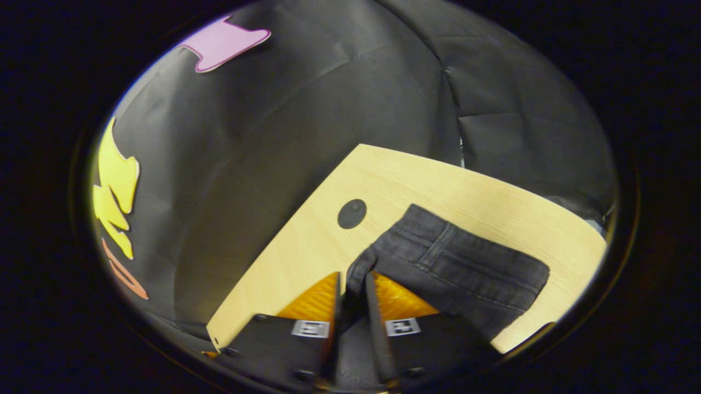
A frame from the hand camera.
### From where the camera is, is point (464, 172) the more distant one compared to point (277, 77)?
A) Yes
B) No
B)

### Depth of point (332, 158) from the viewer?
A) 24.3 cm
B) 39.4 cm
B)

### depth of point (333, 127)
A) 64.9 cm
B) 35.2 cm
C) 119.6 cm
B)

